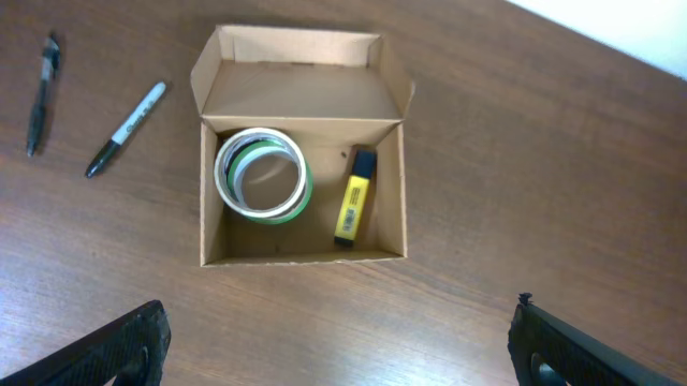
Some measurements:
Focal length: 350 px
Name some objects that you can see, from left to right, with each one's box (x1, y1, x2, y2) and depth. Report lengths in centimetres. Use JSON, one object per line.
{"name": "black pen", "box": [27, 32, 60, 157], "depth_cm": 39.6}
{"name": "black pen", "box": [85, 81, 166, 178], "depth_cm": 39.5}
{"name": "open cardboard box", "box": [191, 25, 414, 267], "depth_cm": 38.0}
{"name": "white tape roll", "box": [214, 128, 312, 220], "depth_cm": 34.7}
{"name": "green tape roll", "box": [225, 138, 313, 225], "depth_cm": 37.1}

